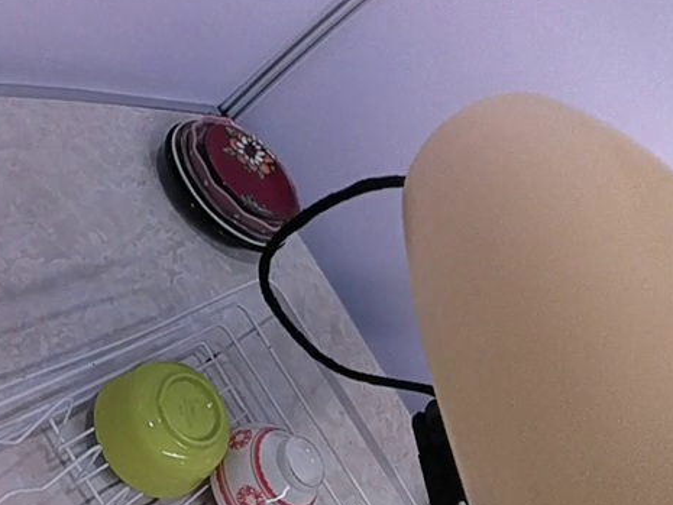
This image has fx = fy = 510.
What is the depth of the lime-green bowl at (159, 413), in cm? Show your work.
Physical span ~ 9.8 cm
Edge pixels: (133, 369), (193, 488)
Span in the image = sqrt((193 - 133)**2 + (488 - 369)**2) = 133 px
Depth = focal length * physical span / span in the image = 510 * 9.8 / 133 = 37.6 cm
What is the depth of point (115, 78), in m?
0.646
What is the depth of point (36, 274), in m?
0.415
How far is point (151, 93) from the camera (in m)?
0.730
